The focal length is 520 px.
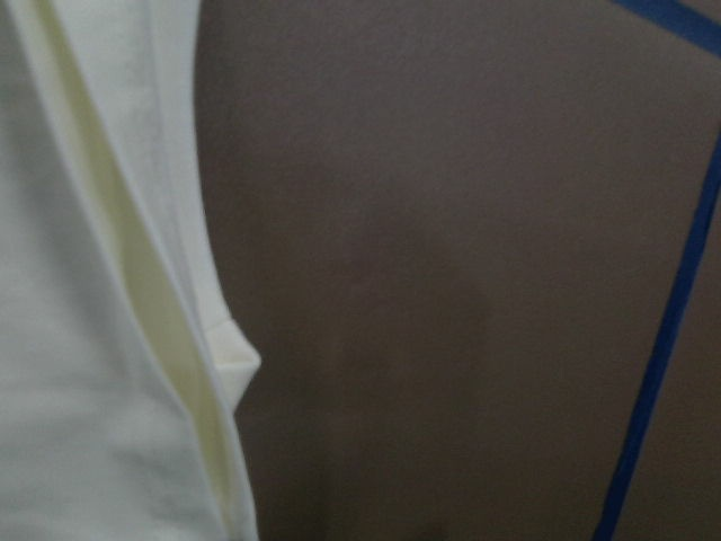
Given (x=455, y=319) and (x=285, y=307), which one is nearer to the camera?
(x=285, y=307)

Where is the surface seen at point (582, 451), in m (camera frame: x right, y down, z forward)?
(0.092, 0.076, 0.216)

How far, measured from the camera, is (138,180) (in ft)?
0.450

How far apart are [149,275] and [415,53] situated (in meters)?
0.102

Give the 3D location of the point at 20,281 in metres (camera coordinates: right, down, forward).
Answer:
(-0.088, 0.003, 0.135)

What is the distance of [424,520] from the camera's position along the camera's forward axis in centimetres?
19.3

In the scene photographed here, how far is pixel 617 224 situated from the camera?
19.6cm

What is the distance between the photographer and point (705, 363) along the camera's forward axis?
0.230m

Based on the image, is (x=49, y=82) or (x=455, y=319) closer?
(x=49, y=82)

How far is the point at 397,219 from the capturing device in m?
0.167

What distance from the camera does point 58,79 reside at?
12.8 cm

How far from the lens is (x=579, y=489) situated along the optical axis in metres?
0.219

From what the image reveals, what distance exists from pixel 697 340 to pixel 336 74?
192 millimetres

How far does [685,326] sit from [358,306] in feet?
0.489

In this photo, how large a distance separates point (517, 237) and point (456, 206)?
2.7 cm

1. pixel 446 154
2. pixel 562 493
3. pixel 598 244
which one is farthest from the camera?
pixel 562 493

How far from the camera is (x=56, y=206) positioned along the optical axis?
134mm

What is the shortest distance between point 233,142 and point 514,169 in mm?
93

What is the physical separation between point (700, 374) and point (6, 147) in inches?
10.63

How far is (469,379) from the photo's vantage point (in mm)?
189

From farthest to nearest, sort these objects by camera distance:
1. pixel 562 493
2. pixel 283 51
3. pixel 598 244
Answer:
pixel 562 493, pixel 598 244, pixel 283 51

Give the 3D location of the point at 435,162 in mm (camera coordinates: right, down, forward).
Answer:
(24, -34, 168)

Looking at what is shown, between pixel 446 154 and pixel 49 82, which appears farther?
pixel 446 154
